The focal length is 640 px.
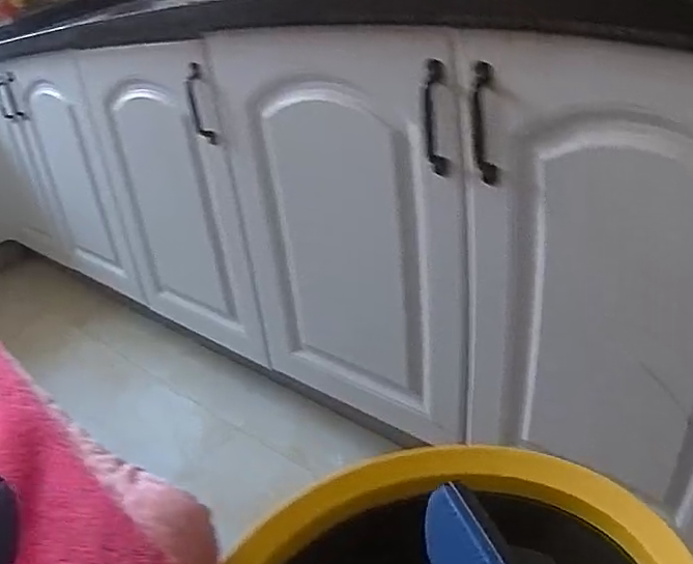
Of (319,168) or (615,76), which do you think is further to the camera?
(319,168)

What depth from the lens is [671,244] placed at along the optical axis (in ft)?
1.796

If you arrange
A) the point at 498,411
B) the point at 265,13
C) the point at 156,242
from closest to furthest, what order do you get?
1. the point at 265,13
2. the point at 498,411
3. the point at 156,242

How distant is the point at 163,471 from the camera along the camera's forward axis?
3.531 feet

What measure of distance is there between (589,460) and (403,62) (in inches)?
20.25

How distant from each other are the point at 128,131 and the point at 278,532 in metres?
0.917

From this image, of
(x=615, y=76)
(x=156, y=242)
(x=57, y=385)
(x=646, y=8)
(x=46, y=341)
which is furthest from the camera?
(x=46, y=341)

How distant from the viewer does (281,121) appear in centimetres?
81.7

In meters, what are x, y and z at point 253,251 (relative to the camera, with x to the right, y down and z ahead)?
(-0.148, -0.049, 1.005)

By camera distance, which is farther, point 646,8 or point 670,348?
point 670,348

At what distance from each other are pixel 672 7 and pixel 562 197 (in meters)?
0.229

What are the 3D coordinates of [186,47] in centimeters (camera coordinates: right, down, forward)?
(-22.0, -34.5, 86.1)

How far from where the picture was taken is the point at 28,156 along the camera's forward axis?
1430mm

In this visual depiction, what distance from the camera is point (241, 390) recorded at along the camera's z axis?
1243mm

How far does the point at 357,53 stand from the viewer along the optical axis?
0.685 metres

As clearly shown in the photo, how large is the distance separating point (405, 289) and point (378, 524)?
476 mm

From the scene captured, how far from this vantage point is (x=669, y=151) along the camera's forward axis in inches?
20.07

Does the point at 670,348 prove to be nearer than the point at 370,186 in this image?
Yes

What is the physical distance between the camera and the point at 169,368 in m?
1.330

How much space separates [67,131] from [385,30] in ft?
2.834

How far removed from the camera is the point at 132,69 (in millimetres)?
980

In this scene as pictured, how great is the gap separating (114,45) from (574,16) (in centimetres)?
76.2

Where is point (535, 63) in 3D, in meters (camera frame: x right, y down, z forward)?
(0.183, -0.203, 0.558)
